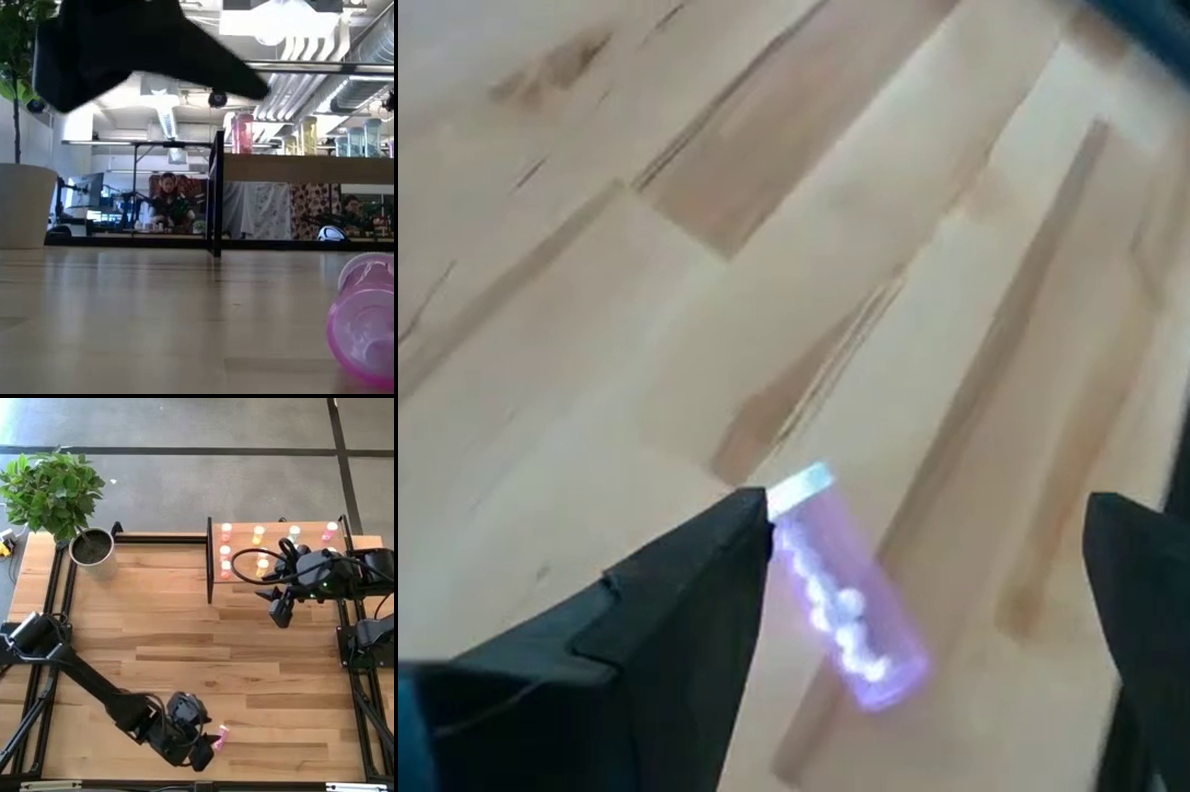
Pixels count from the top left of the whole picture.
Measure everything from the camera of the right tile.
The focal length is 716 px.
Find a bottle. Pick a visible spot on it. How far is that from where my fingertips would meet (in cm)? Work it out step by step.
Where the fingertips would meet: pixel (941, 526), depth ≈ 11.0 cm
Bottle: pixel (839, 593), depth ≈ 19.0 cm
Ahead = object depth - fingertip depth = 19.0 - 11.0 = 8.0 cm
Right of the fingertips ≈ -2.0 cm
Down from the fingertips ≈ 3.2 cm
Distance = √(ahead² + right² + down²) = √(8.0² + (-2.0)² + 3.2²) = 8.8 cm
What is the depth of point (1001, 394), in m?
0.257
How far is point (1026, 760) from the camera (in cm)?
20.6
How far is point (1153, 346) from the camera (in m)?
0.307
